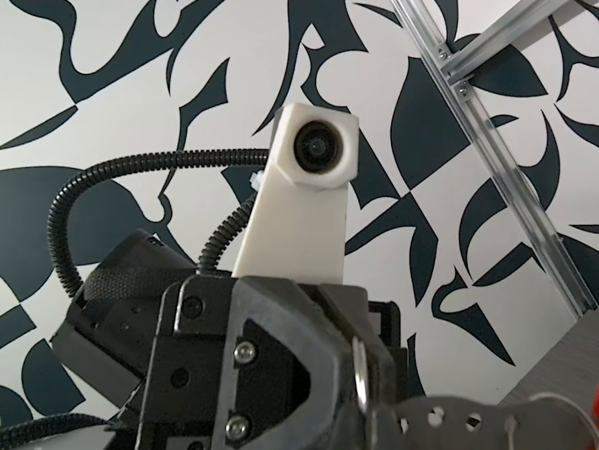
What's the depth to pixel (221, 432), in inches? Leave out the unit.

6.0

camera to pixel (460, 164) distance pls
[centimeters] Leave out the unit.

68.6

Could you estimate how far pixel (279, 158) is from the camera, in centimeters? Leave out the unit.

18.5

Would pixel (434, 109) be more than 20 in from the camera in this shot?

Yes.

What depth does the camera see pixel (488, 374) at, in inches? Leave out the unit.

27.2

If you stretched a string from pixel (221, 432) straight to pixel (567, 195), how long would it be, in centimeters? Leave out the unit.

60.9

